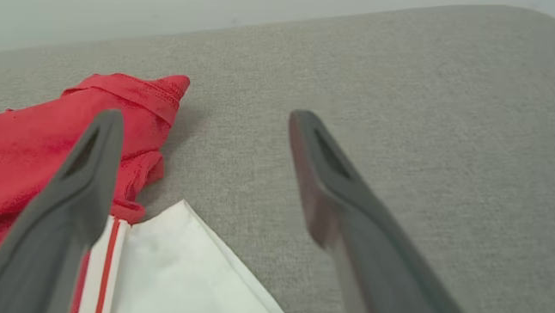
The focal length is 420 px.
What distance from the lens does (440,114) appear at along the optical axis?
341 mm

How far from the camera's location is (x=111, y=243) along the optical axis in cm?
23.5

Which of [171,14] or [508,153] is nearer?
[508,153]

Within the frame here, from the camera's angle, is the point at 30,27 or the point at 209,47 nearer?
the point at 209,47

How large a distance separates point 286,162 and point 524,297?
0.149m

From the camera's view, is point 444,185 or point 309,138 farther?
point 444,185

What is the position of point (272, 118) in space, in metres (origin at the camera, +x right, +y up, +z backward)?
(-0.004, 0.031, -0.336)

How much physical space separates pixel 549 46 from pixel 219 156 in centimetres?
32.4

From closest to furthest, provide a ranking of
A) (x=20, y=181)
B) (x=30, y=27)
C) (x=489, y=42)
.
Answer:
1. (x=20, y=181)
2. (x=489, y=42)
3. (x=30, y=27)

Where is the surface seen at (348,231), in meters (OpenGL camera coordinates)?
(0.012, -0.013, -0.082)

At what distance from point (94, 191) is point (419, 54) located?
1.230ft

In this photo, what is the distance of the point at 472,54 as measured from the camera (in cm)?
40.0

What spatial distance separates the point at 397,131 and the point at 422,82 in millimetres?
70

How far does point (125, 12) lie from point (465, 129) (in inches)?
20.65

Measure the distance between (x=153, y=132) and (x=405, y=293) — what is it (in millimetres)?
242

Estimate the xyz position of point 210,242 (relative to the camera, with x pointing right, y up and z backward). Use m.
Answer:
(-0.041, -0.051, -0.256)

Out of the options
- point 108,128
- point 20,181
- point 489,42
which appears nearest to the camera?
point 108,128

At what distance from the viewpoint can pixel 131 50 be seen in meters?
0.440

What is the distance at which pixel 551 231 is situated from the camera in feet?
0.900

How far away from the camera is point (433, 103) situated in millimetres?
351

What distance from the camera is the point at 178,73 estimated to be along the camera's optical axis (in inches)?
15.35

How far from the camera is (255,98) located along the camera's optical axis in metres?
0.357

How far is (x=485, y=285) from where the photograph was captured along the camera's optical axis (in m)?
0.251
